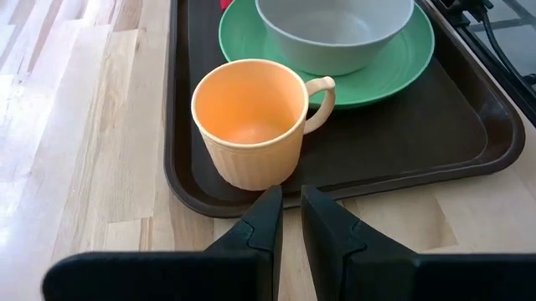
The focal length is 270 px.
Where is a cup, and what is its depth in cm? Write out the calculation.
Pixel: (249, 99)
Opposite edges: (238, 188), (274, 62)
Apparent size = sqrt((274 - 238)^2 + (188 - 62)^2) = 131 px
Actual size: about 11.1 cm
Distance = focal length * actual size / apparent size = 270 * 11.1 / 131 = 22.9 cm
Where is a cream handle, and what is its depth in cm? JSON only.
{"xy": [316, 84], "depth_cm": 21.9}
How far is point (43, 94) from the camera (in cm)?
33.6
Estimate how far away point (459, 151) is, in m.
0.271
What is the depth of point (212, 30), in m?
0.383
